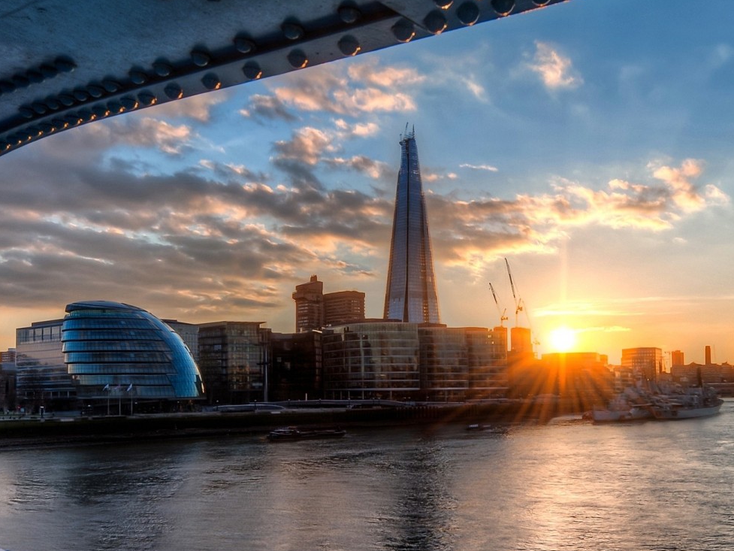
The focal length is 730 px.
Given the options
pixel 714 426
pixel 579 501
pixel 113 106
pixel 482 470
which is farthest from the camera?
pixel 714 426

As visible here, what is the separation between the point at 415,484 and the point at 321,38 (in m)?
34.4

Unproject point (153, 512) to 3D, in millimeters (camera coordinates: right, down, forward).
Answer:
(-8235, 9236, 28817)

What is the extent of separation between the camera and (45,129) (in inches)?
205

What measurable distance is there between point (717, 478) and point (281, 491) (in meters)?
23.1

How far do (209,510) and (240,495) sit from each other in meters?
3.32

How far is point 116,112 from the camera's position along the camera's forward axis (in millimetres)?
4611

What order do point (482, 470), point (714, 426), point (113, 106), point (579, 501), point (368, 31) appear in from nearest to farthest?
point (368, 31)
point (113, 106)
point (579, 501)
point (482, 470)
point (714, 426)

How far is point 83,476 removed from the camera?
38.1 m

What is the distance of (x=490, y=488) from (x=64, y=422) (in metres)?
38.5

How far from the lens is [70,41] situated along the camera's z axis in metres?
3.79

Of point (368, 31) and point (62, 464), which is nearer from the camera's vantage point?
point (368, 31)

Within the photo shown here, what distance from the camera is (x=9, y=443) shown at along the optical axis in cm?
5311

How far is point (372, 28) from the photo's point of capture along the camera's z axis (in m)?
3.19

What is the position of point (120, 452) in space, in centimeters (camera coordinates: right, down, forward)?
(-1641, 1189, 4987)

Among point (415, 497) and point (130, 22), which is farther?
point (415, 497)

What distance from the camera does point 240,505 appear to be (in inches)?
1177

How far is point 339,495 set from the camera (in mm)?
32752

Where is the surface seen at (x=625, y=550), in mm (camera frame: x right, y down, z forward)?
(8374, 8877, 23005)

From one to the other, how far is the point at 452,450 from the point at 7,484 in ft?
91.9

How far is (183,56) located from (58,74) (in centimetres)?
88

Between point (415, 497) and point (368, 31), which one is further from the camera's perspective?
point (415, 497)

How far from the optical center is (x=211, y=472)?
39517 millimetres
